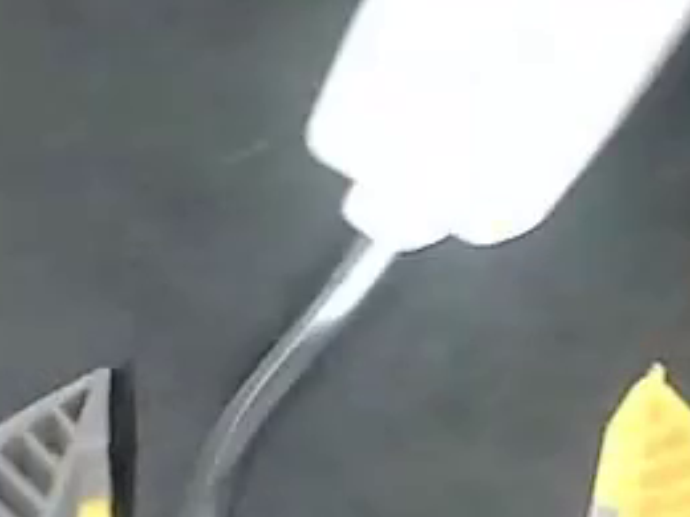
Depth estimate for the white outlet socket at (545, 6), please. Report lengths in centimetres. 14.8
Roughly how far is the white outlet socket at (545, 6) from point (667, 96) in the actual scene in centimetres? 2.5
Work out how far point (667, 96) is from the camera's viewpoint. Report lengths in centimetres. 16.3
Based on this photo, what's the distance between point (529, 327) and point (433, 157) in centimetres? 3.3
I want to know how far point (516, 171) is from the camera. Report lengths in centimetres. 15.8
